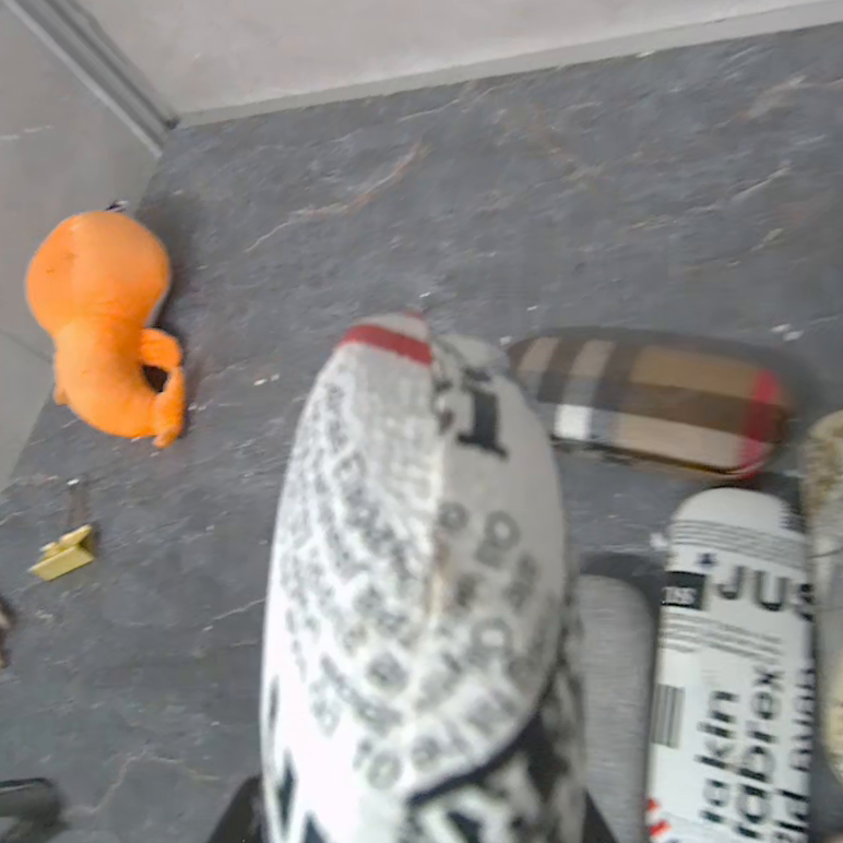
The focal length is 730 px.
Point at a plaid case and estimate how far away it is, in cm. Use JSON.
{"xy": [679, 406], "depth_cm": 37.1}
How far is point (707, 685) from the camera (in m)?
0.32
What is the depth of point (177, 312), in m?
0.66
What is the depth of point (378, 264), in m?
0.57
